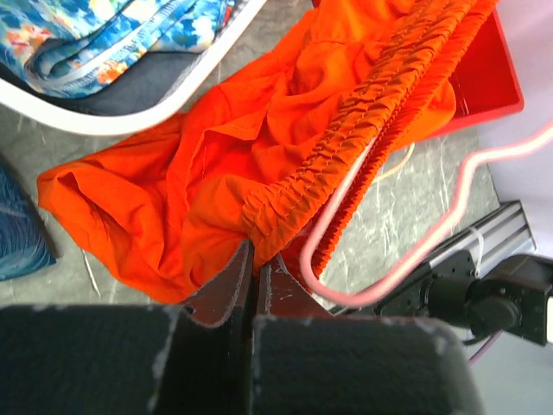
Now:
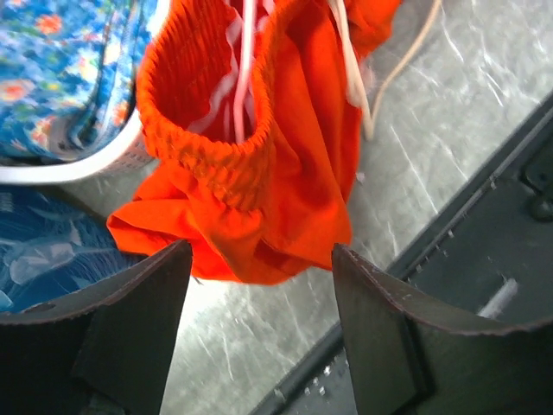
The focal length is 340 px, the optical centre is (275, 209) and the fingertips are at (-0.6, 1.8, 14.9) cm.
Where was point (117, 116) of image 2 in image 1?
[106, 72]
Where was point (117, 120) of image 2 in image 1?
[104, 77]
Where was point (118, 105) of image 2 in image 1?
[115, 63]
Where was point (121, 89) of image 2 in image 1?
[127, 51]
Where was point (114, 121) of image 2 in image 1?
[99, 75]
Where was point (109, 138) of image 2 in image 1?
[84, 89]
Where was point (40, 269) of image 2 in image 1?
out of view
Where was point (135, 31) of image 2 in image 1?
[178, 14]
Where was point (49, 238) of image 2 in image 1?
out of view
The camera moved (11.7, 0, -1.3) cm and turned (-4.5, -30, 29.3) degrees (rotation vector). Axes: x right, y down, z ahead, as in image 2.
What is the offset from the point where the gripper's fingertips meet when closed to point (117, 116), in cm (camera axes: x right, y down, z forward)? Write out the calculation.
Same point in image 1: (106, 72)
Lens distortion: small
Without the rotation = (106, 72) rotated by (4.5, 30, -29.3) degrees = (243, 111)
Parallax in x = 243 - 117 = 126 px
Pixels from centre = 243 - 275 = -32 px
Depth = (focal length * move right - pixels from centre * move ahead) / parallax = (340 * 11.7 - (-32) * (-1.3)) / 126 = (3978 - 41.6) / 126 = 3936.4 / 126 = 31.2 cm
Right of the camera: about -14.7 cm
Down from the camera: about -8.7 cm
Offset = (right, down, depth) - fingertips = (-14.7, -8.7, 31.2) - (-0.6, 1.8, 14.9) = (-14.1, -10.5, 16.3) cm
Would the fingertips close on that exact spot? no
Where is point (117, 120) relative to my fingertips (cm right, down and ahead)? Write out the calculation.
Same point in image 1: (104, 77)
Lens distortion: small
Without the rotation = (104, 77) rotated by (4.5, 30, -29.3) degrees = (244, 115)
Parallax in x = 244 - 117 = 127 px
Pixels from centre = 244 - 275 = -31 px
Depth = (focal length * move right - pixels from centre * move ahead) / parallax = (340 * 11.7 - (-31) * (-1.3)) / 127 = (3978 - 40.3) / 127 = 3937.7 / 127 = 31.0 cm
Right of the camera = (x - centre x) * depth / focal length = (117 - 275) * 31.0 / 340 = -14.4 cm
Down from the camera = (y - centre y) * depth / focal length = (120 - 209) * 31.0 / 340 = -8.1 cm
Offset = (right, down, depth) - fingertips = (-14.4, -8.1, 31.0) - (-0.6, 1.8, 14.9) = (-13.8, -9.9, 16.1) cm
Would the fingertips close on that exact spot? no
